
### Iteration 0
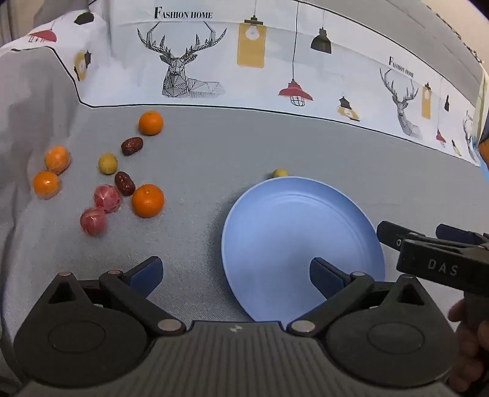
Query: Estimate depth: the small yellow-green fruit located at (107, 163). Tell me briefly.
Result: Estimated at 25.0 centimetres.
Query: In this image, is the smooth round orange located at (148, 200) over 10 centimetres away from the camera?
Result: yes
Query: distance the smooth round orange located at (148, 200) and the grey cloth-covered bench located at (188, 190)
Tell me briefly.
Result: Approximately 5.9 centimetres.

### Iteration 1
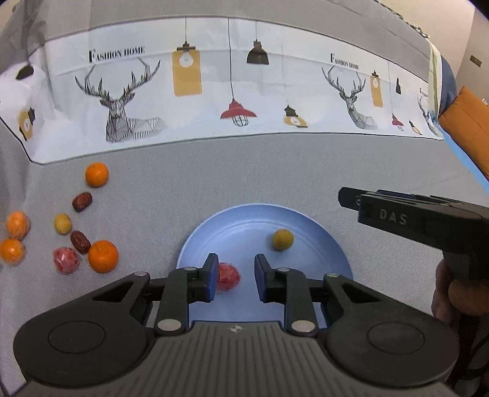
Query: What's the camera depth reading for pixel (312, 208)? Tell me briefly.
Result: Pixel (312, 208) sits about 33.1 centimetres away.
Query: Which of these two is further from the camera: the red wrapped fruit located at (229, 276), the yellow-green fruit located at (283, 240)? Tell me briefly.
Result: I'd go with the yellow-green fruit.
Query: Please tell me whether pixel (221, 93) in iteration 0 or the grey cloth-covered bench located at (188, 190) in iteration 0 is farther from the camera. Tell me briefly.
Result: Pixel (221, 93) in iteration 0 is the farther one.

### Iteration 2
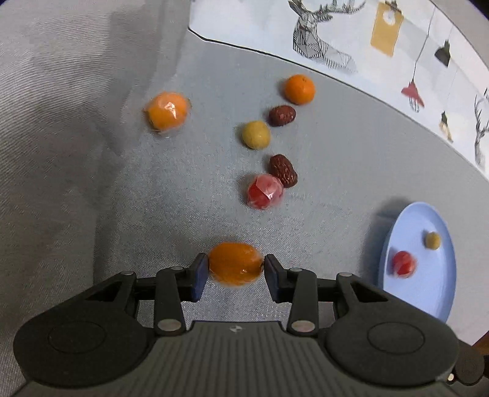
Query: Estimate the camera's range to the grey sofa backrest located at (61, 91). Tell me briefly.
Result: Roughly 8.0 centimetres.
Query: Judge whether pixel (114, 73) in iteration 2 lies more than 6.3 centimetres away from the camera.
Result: yes
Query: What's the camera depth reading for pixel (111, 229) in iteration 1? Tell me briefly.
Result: Maybe 25.9 centimetres.

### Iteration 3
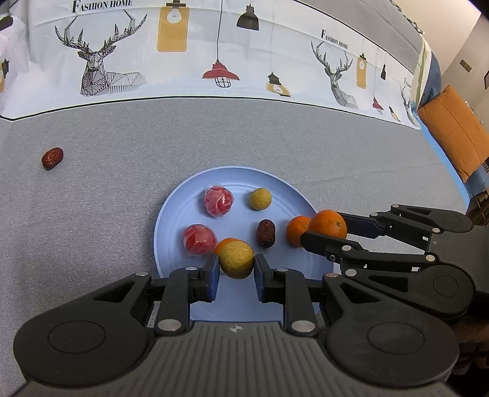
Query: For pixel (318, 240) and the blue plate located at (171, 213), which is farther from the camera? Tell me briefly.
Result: The blue plate located at (171, 213), it's more distant.
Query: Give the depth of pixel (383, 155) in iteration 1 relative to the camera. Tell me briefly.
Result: Pixel (383, 155) in iteration 1 sits about 48.5 centimetres away.
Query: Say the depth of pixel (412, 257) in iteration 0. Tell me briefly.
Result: The camera is 10.4 centimetres from pixel (412, 257) in iteration 0.
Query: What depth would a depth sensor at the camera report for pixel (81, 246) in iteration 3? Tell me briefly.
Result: Its depth is about 18.8 centimetres.
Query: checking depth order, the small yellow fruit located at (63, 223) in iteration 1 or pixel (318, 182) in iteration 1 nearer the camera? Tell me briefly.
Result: Closer: the small yellow fruit located at (63, 223) in iteration 1
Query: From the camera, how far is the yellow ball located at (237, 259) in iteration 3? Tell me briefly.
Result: Its depth is about 14.7 centimetres.
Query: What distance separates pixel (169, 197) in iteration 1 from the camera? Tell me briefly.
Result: Maybe 30.9 centimetres.
